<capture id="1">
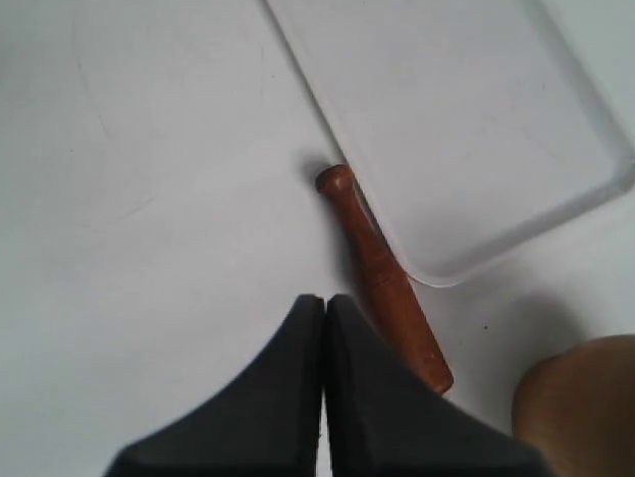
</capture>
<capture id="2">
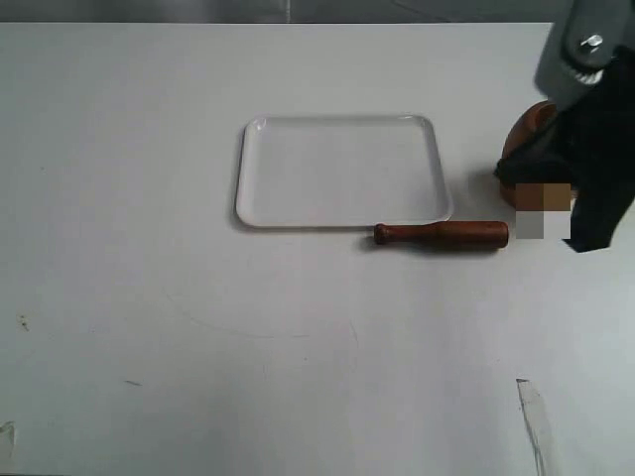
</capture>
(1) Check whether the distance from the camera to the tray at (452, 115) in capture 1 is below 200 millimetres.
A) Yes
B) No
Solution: B)
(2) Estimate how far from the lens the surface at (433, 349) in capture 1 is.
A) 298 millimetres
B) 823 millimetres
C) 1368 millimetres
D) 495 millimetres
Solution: A)
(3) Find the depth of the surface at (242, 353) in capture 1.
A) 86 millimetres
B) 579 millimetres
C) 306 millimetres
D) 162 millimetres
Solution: C)
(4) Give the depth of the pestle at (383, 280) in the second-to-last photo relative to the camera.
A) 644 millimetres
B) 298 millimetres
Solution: B)
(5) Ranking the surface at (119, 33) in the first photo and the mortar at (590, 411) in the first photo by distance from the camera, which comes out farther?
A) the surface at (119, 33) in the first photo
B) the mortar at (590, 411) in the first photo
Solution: A)
